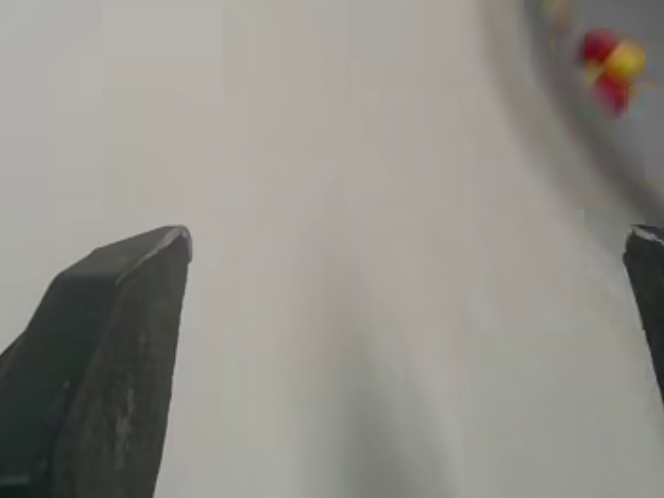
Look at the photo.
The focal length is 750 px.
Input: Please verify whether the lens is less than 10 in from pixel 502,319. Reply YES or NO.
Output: YES
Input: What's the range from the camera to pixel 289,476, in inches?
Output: Depth: 6.7 in.
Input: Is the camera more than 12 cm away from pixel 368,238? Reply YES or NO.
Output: YES
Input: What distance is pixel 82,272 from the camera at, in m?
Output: Pixel 82,272 sits about 0.079 m away.
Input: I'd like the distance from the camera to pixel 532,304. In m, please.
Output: Close to 0.180 m.
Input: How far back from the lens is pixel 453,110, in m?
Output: Roughly 0.211 m.
